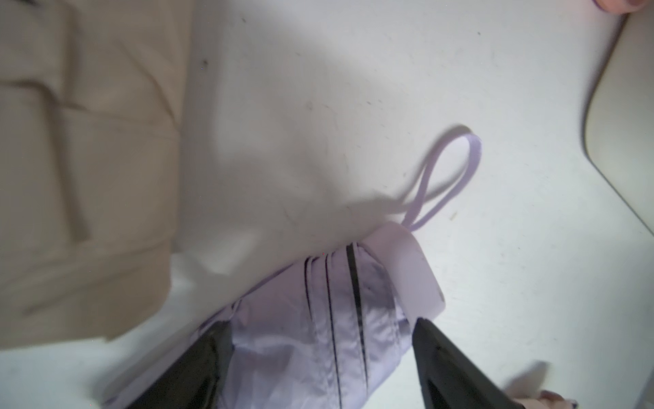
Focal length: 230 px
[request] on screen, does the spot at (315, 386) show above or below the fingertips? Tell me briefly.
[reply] The spot at (315, 386) appears below the fingertips in the photo.
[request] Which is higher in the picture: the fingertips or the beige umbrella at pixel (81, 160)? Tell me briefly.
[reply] In the picture, the beige umbrella at pixel (81, 160) appears higher than the fingertips.
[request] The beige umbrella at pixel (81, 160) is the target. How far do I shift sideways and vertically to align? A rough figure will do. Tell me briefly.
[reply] Just 5 cm left and 7 cm up.
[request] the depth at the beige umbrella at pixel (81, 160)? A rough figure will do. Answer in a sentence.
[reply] I'd estimate 5 cm.
